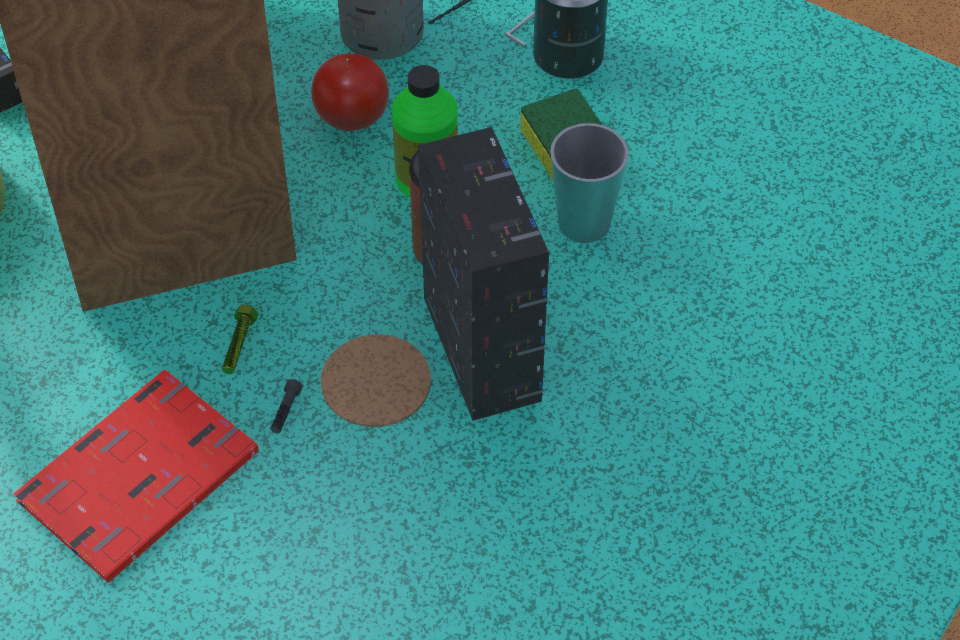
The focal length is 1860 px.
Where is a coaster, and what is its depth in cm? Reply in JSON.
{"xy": [375, 380], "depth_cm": 169.6}
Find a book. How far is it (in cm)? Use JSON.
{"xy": [136, 474], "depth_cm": 162.7}
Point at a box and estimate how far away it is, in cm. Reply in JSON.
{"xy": [483, 272], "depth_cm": 150.4}
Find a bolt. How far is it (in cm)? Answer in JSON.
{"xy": [286, 404], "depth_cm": 167.1}
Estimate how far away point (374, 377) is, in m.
1.70
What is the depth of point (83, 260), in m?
1.69
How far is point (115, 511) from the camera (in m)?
1.60
